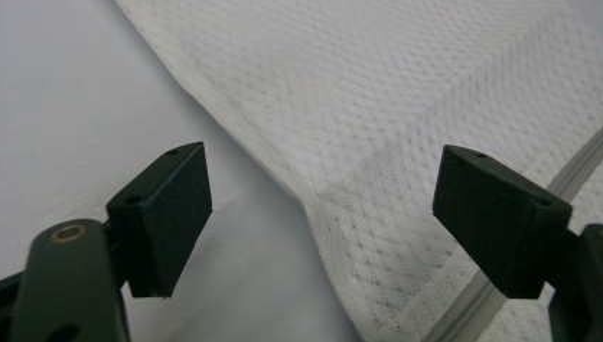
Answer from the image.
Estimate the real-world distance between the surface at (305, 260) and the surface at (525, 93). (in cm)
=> Straight-line distance, the surface at (305, 260) to the surface at (525, 93): 15.1 centimetres.
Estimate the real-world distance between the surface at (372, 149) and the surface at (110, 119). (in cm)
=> Straight-line distance, the surface at (372, 149) to the surface at (110, 119): 11.5 centimetres.
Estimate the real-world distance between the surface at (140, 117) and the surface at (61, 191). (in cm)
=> Straight-line distance, the surface at (140, 117) to the surface at (61, 191): 4.2 centimetres.
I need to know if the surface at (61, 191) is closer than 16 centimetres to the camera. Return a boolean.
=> True
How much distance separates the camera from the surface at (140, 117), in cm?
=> Seen from the camera, the surface at (140, 117) lies at a depth of 13.6 centimetres.
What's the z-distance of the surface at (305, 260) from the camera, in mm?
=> The z-distance from the camera to the surface at (305, 260) is 120 millimetres.
